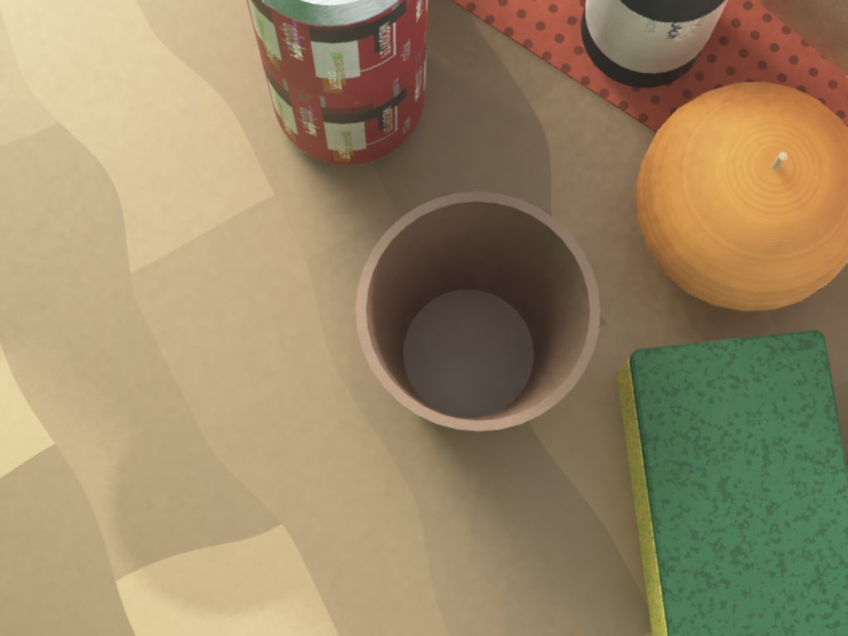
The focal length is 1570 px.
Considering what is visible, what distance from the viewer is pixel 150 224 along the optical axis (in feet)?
1.765

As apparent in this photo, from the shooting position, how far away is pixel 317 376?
0.528m

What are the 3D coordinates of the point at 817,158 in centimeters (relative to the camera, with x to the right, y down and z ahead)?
(11.9, -4.8, 47.5)

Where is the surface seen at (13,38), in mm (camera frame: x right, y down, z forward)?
(-144, -98, 551)

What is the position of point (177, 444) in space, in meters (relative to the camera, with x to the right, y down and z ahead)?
(-0.082, 0.042, 0.523)

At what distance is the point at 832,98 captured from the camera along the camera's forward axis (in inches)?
21.59

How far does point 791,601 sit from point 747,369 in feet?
0.238

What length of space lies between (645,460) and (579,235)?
0.090 m

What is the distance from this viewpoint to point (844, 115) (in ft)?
1.795

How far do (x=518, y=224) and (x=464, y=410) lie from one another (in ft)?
0.261

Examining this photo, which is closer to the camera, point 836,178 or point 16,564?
point 836,178

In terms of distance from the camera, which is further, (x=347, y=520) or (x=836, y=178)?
(x=347, y=520)

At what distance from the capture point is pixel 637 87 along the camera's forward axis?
54.8 cm

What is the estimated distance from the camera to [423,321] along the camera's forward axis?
0.528m

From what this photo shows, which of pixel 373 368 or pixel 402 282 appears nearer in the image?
pixel 373 368

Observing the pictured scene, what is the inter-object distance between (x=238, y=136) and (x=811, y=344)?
206 mm

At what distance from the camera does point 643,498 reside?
0.499 meters

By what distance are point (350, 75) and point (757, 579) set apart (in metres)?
0.196

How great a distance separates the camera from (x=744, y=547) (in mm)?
481

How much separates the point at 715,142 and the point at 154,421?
0.205 m

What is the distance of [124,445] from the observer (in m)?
0.523
